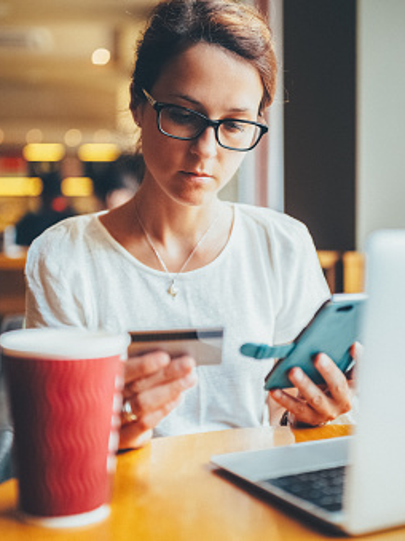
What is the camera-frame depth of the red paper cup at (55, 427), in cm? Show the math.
Edges: (62, 329), (62, 527)
Actual size parallel to the image plane ≈ 17.5 cm
Apparent size = 527 - 329 = 198 px
Focal length ≈ 720 px
Distance from the camera = focal length · actual size / apparent size = 720 · 17.5 / 198 = 63.6 cm
